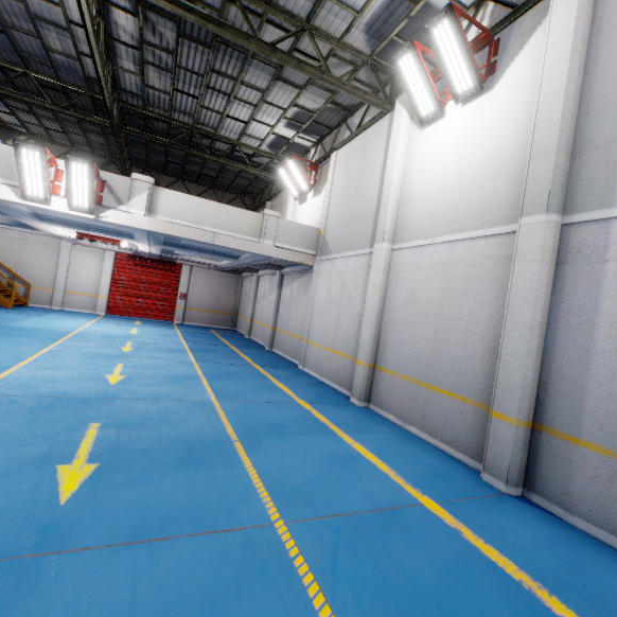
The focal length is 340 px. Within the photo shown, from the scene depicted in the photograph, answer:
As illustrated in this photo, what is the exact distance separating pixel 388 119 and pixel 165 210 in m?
7.11

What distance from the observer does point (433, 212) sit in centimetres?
740

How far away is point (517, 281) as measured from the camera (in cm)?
523

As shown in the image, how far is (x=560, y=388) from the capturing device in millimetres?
4724

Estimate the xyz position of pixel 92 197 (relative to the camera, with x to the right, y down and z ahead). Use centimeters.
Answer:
(-584, -301, 910)

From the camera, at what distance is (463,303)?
6.35m

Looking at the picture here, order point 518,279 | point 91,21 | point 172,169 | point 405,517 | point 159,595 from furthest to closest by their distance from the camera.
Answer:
point 172,169 > point 91,21 > point 518,279 > point 405,517 > point 159,595

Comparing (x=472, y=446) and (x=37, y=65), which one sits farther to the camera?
(x=37, y=65)

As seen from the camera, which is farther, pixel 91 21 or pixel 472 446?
pixel 91 21

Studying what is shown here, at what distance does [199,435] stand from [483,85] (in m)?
8.28

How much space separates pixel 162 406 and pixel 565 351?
6580 mm

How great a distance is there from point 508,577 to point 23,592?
3.98m

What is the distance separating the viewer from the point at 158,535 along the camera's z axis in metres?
3.05

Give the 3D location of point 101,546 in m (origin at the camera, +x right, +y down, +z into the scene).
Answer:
(-1.72, 1.97, 2.83)

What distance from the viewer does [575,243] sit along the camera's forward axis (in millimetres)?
4792

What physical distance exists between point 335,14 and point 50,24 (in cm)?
828

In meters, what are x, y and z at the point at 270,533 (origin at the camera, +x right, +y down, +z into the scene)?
(-0.36, 2.18, 3.32)

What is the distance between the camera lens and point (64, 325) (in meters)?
13.7

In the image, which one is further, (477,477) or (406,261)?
(406,261)

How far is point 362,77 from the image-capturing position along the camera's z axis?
9933mm

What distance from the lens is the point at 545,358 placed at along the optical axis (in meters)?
4.95

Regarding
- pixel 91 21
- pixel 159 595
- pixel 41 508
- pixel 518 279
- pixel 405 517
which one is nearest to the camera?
pixel 159 595

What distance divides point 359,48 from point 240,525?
35.2 feet
